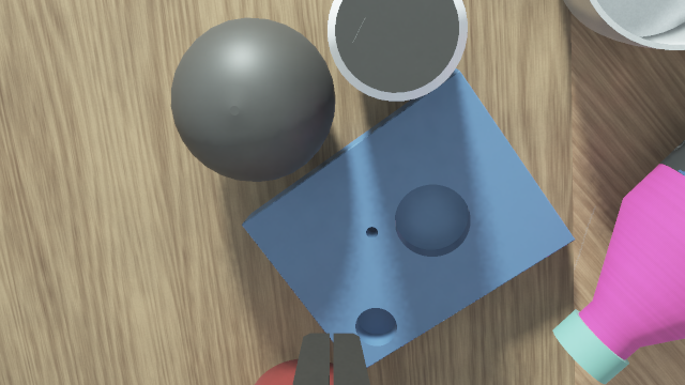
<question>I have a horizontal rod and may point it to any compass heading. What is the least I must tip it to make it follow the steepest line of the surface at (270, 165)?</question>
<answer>around 49°</answer>
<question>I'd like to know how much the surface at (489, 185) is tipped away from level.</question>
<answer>around 0°</answer>
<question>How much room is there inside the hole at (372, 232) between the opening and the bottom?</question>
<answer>around 9 millimeters</answer>
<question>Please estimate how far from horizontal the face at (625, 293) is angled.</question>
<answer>around 53°</answer>
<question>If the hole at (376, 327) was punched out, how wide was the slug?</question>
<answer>around 19 millimeters</answer>
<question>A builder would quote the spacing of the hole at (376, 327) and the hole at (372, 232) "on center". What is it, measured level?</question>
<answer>around 46 millimeters</answer>
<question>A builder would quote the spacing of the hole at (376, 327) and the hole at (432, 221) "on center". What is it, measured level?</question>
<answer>around 58 millimeters</answer>
